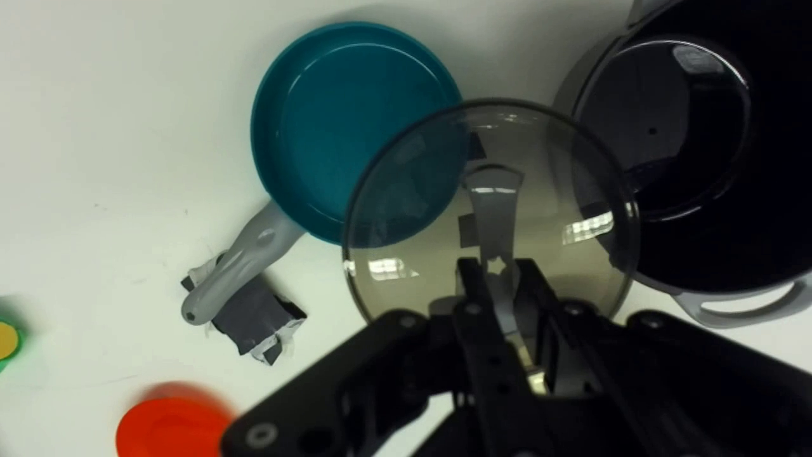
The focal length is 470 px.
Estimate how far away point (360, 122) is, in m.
0.255
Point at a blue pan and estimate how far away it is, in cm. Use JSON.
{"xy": [356, 81], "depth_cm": 24.9}
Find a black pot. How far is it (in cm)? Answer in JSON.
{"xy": [689, 92], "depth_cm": 23.1}
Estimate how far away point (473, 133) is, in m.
0.171
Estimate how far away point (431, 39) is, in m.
0.242
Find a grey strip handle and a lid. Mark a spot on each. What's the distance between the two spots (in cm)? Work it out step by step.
Grey strip handle: pixel (269, 235), depth ≈ 26.0 cm
Lid: pixel (483, 159), depth ≈ 17.3 cm
Offset in the image plane ≈ 10.9 cm
Depth offset = 26.0 − 17.3 = 8.7 cm
Distance = √(offset in the image plane² + depth offset²) = √(10.9² + 8.7²) = 13.9 cm
